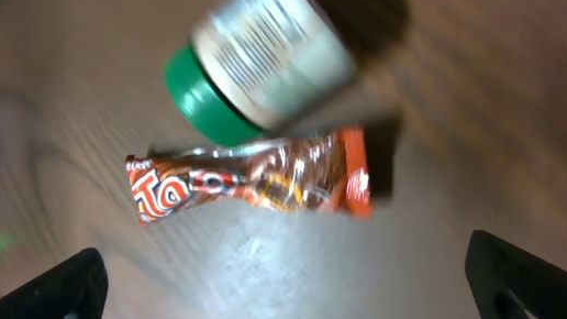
Forward gap along the tool axis between gripper tips and the bottle @ [264, 59] in centimetres? Answer in JSON. -> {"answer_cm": 8.8}
Relative to the claw's center line in the wrist camera, how far up or down is the bottle @ [264, 59] in centimetres? Answer in JSON. Count up as positive. -> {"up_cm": 3.8}
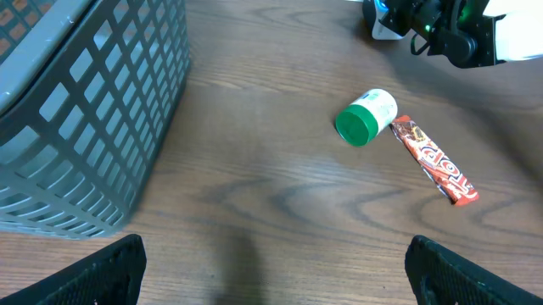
Forward gap along the tool axis between gripper tips and the bottle @ [370, 113] in centimetres? Answer in JSON. -> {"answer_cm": 33.4}
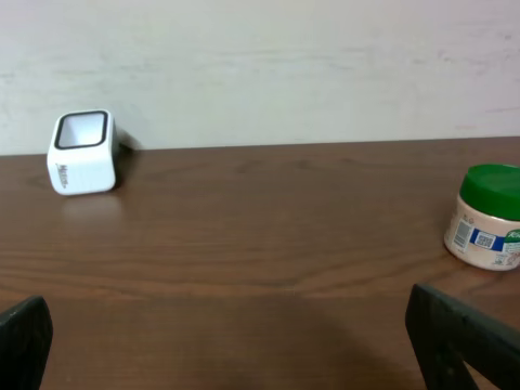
Forward gap along the tool axis between gripper tips and the green lid @ [510, 193] in centimetres? Answer in JSON. -> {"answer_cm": 20.1}
